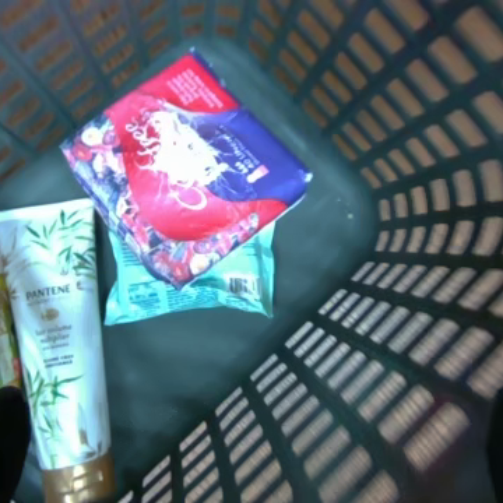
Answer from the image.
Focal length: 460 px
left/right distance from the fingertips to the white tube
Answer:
Left: 151 mm
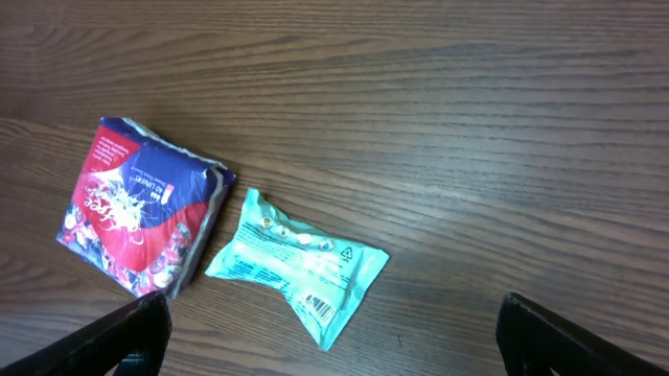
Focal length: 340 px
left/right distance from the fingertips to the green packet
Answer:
Left: 39 mm
